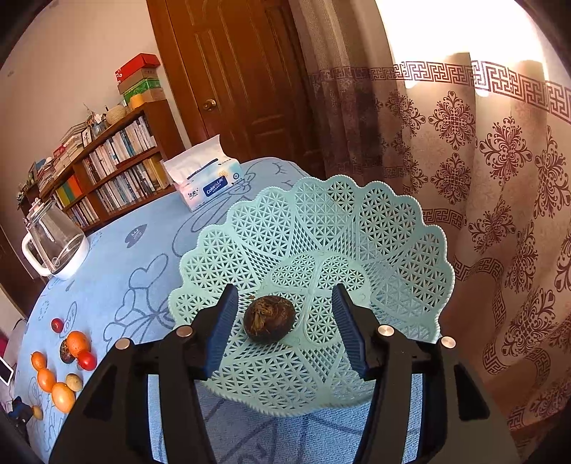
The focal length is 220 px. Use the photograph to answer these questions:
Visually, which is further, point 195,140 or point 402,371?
point 195,140

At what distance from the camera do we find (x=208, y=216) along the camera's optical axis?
35.7 cm

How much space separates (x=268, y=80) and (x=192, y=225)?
1.077 m

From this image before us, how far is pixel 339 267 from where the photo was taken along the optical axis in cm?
20.6

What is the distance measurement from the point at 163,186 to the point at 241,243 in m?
1.177

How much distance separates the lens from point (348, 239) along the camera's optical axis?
220 mm

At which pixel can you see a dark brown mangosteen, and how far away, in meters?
[269,319], 0.158 meters

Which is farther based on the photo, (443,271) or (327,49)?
(327,49)

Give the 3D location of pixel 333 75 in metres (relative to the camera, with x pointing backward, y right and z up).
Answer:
(-0.665, 0.191, 0.606)

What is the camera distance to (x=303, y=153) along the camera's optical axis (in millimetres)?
1264

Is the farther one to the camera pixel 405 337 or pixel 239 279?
pixel 239 279

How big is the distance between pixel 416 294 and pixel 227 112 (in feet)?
4.309

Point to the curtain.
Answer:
(500, 178)

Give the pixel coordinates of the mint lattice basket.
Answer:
(393, 249)

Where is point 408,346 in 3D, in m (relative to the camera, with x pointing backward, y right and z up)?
(-0.063, 0.045, -0.041)

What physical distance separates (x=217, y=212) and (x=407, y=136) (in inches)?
22.44

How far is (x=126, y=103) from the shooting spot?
89.6cm

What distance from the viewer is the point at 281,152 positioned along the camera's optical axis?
1.266 metres

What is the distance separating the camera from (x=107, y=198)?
1219 millimetres

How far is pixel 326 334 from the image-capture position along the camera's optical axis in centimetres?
15.7
